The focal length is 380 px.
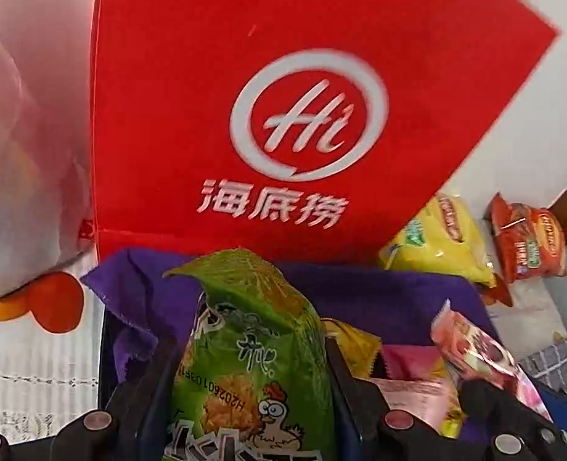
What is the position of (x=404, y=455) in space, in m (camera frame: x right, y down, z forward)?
(0.026, 0.045, 0.065)

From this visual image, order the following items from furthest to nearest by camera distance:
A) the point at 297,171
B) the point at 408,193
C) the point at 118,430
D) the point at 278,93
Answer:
1. the point at 408,193
2. the point at 297,171
3. the point at 278,93
4. the point at 118,430

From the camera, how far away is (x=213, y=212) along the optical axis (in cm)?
23.7

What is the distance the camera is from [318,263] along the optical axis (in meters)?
0.296

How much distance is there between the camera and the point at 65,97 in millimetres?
229

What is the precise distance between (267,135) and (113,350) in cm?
15.0

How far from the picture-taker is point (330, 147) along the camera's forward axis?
211mm

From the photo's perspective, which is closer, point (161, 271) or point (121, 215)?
point (121, 215)

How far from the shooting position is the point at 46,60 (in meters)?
0.205

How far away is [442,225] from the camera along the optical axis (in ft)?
1.240

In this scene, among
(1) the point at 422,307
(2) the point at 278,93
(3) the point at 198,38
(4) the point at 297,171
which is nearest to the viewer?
(3) the point at 198,38

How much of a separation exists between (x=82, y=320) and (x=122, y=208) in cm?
8.9

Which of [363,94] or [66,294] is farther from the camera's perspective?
[66,294]

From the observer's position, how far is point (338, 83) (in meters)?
0.178

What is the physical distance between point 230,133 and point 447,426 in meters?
0.240

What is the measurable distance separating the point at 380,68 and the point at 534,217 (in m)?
0.462

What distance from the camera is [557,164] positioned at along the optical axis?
18.31 inches

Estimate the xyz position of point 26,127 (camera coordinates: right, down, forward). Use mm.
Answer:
(-148, -63, 179)

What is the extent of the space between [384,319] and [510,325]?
20.8 cm

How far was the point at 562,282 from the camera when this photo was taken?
55.7 cm

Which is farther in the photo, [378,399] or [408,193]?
[408,193]

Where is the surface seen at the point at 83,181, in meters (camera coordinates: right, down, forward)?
(-0.149, -0.039, 0.256)

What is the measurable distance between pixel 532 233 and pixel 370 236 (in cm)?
34.7
